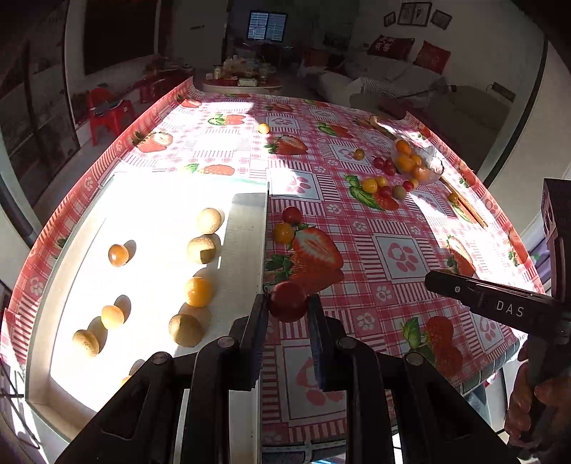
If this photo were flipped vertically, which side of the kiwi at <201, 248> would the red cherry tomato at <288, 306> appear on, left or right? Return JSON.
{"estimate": "right"}

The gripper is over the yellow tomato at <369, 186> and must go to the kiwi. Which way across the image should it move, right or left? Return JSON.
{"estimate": "left"}

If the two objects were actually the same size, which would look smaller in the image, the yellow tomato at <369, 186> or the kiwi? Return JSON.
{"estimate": "the yellow tomato"}

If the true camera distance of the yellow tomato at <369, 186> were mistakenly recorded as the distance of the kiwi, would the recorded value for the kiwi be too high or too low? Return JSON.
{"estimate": "too high"}

